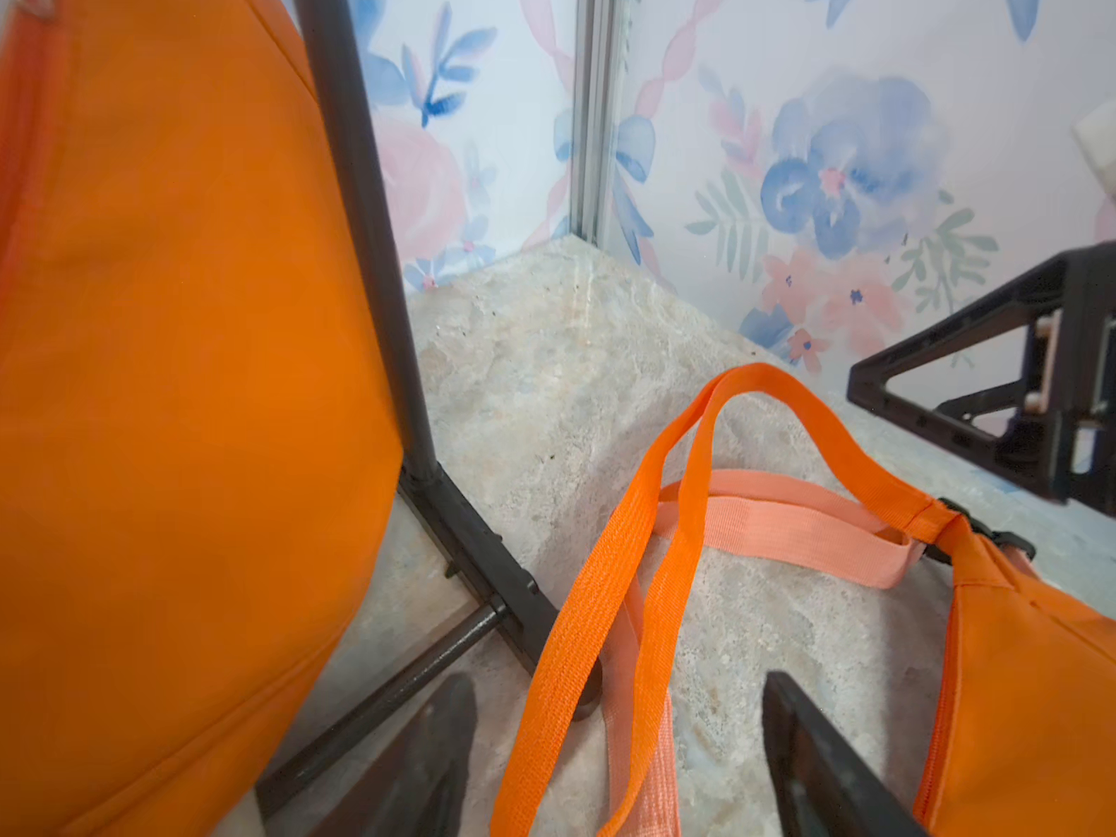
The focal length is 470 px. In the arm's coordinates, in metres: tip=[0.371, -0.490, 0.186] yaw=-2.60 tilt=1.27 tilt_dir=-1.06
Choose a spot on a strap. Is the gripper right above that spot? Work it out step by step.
Strap: pixel (597, 613)
Going straight down, the gripper lands at: (581, 831)
Gap right in the image ≈ 0.002 m
Gap up in the image ≈ 0.073 m
Image right, in the arm's axes = (cos(yaw), sin(yaw)) = (cos(-2.60), sin(-2.60)) = (-0.857, -0.516)
Image up, in the arm's axes = (-sin(yaw), cos(yaw)) = (0.516, -0.857)
Move = gap right × image right + gap up × image up = 0.002 × (-0.857, -0.516) + 0.073 × (0.516, -0.857) = (0.036, -0.064) m
New position = tip + move = (0.371, -0.490) + (0.036, -0.064) = (0.407, -0.554) m
Distance to move = √(0.036² + (-0.064)²) = 0.073 m
Lined up (within 0.02 m)? 0.073 ≥ 0.02, so no
